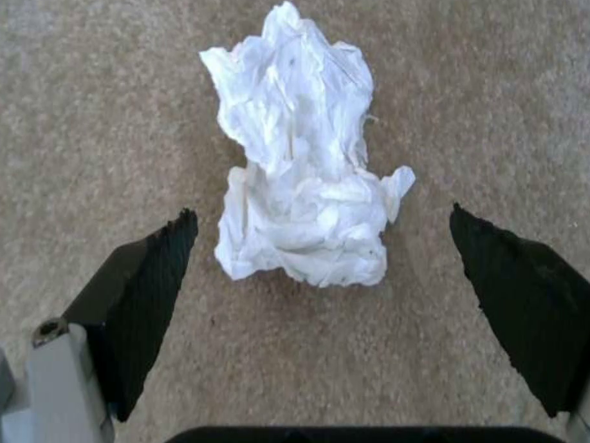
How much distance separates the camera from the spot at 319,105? 163 mm
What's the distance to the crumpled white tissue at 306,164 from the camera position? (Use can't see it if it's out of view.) 153 mm
